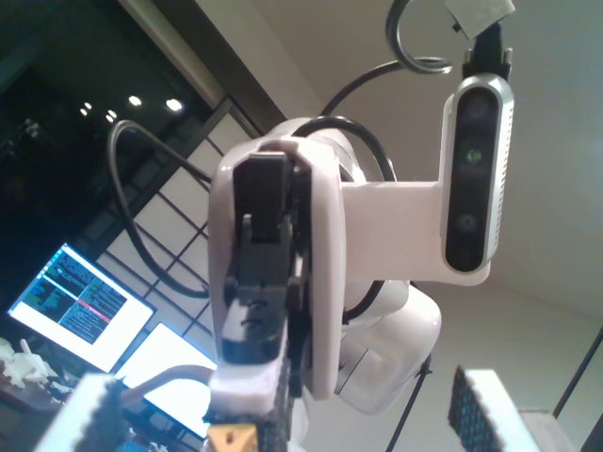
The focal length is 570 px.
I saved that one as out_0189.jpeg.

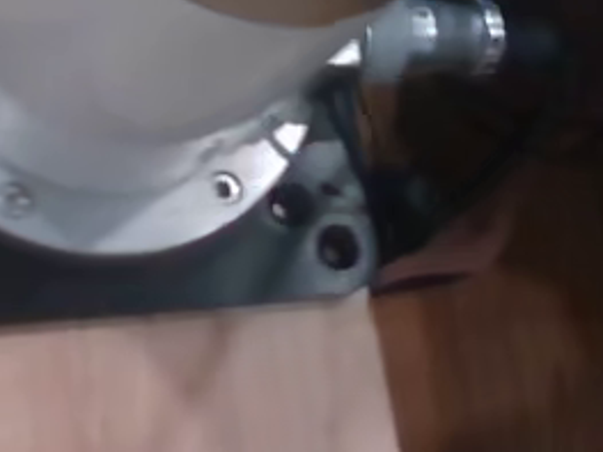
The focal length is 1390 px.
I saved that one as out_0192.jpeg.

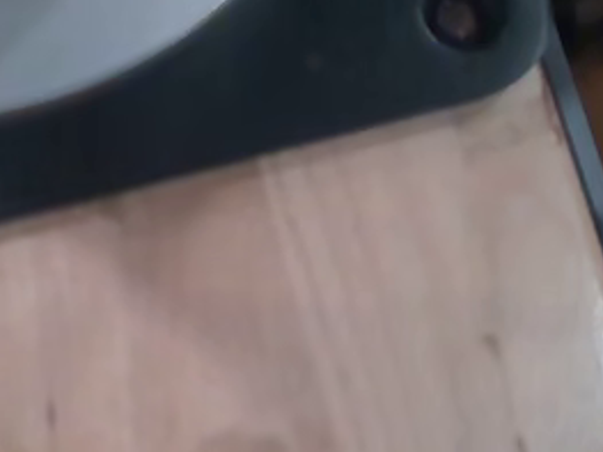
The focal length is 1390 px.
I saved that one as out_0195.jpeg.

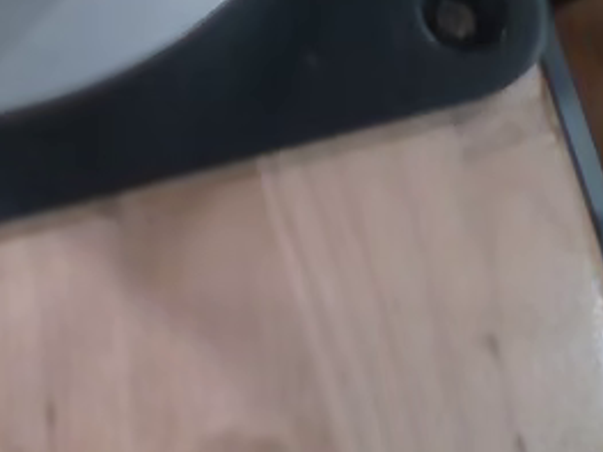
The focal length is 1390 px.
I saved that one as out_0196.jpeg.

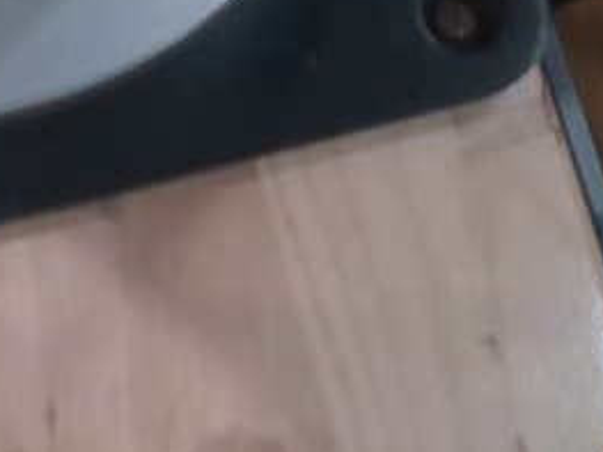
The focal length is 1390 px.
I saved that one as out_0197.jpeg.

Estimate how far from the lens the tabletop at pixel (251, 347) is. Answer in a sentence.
Relative to the camera, the tabletop at pixel (251, 347) sits at a depth of 0.19 meters.
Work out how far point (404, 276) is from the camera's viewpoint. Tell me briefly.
Point (404, 276) has a depth from the camera of 0.19 meters.
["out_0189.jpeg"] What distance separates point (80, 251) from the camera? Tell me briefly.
From the lens, point (80, 251) is about 2.16 meters away.
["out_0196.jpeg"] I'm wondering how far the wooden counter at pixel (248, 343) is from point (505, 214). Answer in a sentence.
distance from point (505, 214) to the wooden counter at pixel (248, 343) is roughly 0.04 meters
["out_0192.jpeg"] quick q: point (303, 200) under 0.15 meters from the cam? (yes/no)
No
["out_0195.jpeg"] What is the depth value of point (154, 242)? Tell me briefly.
Point (154, 242) is at a depth of 0.19 meters.
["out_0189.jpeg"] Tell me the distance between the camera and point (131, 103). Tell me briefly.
The camera sees point (131, 103) at a depth of 2.98 meters.
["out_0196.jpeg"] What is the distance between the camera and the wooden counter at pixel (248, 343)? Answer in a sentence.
The picture puts the wooden counter at pixel (248, 343) at a depth of 0.19 meters.
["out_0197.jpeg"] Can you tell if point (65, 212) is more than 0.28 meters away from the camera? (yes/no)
No
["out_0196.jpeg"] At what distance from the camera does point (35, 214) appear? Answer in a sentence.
Seen from the camera, point (35, 214) lies at a depth of 0.17 meters.
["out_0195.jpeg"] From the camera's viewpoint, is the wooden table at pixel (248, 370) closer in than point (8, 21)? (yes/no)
No
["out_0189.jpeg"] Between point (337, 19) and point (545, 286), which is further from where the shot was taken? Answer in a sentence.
Between point (545, 286) and point (337, 19), the more distant from the lens is point (545, 286).
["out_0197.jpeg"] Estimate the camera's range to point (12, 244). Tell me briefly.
Point (12, 244) is at a depth of 0.19 meters.
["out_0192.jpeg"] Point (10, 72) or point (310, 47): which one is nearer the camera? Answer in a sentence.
Of point (10, 72) and point (310, 47), nearest the camera position is point (310, 47).
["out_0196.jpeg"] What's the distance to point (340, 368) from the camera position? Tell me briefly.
The camera is separated from point (340, 368) by 0.19 meters.
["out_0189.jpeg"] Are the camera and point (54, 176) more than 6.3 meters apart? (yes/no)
No
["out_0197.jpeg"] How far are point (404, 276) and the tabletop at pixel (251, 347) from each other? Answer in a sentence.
The direct distance between point (404, 276) and the tabletop at pixel (251, 347) works out to 0.02 meters.
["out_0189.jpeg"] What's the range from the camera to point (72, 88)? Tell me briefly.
The distance from the camera to point (72, 88) is 2.81 meters.
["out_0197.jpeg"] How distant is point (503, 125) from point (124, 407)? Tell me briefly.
The distance separating point (124, 407) and point (503, 125) is roughly 0.07 meters.
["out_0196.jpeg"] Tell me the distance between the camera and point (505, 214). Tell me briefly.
The depth of point (505, 214) is 0.20 meters.
